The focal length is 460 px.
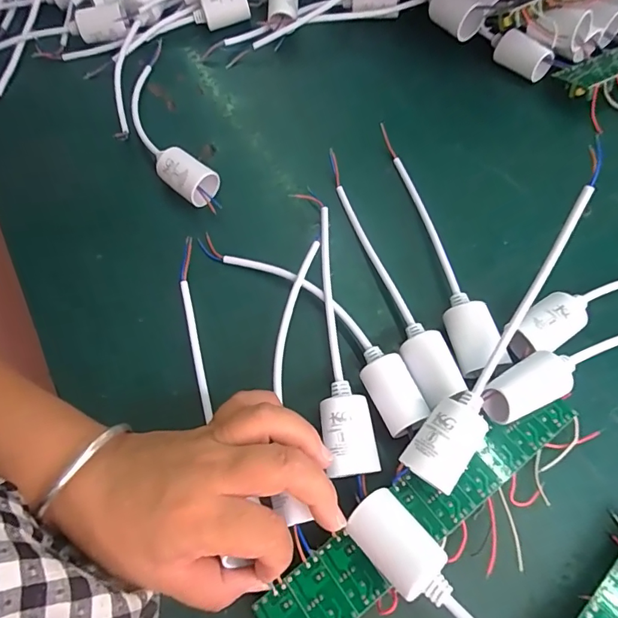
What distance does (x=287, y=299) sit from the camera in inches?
12.20

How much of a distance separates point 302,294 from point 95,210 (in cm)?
17.9

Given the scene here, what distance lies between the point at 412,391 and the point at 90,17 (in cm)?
46.1

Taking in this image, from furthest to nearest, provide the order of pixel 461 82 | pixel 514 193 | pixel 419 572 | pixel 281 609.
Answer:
pixel 461 82 → pixel 514 193 → pixel 281 609 → pixel 419 572

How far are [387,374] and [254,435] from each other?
0.089 meters

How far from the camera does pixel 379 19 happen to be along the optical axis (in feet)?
1.412

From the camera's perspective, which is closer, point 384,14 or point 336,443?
point 336,443

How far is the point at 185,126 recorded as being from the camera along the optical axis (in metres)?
0.401

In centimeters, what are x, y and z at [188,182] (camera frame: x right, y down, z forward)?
(-9.0, -9.5, 34.2)

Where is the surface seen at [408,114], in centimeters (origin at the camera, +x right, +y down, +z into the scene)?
(8.5, -16.6, 38.9)

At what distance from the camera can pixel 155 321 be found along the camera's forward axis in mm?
323

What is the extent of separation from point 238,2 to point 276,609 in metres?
0.492

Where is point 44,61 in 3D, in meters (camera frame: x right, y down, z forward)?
(-0.262, -0.245, 0.451)

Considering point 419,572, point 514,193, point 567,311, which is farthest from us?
point 514,193

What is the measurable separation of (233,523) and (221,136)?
1.019 ft

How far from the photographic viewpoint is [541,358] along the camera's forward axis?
0.843ft

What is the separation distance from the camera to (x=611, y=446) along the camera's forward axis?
0.883ft

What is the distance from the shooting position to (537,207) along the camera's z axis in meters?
0.346

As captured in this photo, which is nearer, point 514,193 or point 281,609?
point 281,609

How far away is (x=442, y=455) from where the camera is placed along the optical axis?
0.769ft

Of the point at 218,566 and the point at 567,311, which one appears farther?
the point at 567,311

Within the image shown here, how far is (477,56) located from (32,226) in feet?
1.309

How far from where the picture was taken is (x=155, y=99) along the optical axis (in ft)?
1.406
